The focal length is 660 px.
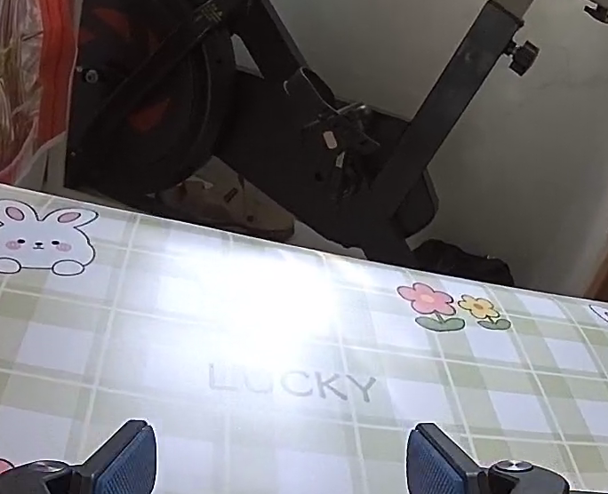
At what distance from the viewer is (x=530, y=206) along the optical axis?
1.353 meters

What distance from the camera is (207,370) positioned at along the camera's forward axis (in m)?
0.331

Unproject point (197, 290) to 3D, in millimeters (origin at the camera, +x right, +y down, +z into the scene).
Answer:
(-62, 26, 385)

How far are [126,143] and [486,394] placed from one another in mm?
978

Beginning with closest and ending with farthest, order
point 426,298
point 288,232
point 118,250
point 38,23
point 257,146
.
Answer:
1. point 118,250
2. point 426,298
3. point 38,23
4. point 257,146
5. point 288,232

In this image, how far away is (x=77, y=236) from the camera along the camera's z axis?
1.306ft

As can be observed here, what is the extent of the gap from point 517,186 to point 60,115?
912 mm

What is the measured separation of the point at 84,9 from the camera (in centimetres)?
112.0

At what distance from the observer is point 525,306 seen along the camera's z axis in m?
0.471

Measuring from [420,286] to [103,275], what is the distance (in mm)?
212

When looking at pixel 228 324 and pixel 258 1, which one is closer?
pixel 228 324

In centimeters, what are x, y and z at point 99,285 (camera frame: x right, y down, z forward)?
(-11.6, 2.1, 36.5)

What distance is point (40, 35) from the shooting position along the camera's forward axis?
93.0 cm

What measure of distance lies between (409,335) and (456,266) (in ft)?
3.141

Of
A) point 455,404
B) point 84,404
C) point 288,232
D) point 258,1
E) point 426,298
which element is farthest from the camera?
point 288,232

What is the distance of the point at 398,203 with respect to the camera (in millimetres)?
1081

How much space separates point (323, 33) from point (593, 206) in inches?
25.65

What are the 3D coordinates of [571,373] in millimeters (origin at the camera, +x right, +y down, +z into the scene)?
(178, 82, 411)

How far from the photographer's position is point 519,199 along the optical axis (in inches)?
53.28

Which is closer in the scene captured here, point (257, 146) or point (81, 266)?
point (81, 266)

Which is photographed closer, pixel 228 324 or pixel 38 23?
pixel 228 324

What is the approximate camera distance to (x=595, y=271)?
28.36 inches

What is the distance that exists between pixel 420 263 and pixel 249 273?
36.78 inches
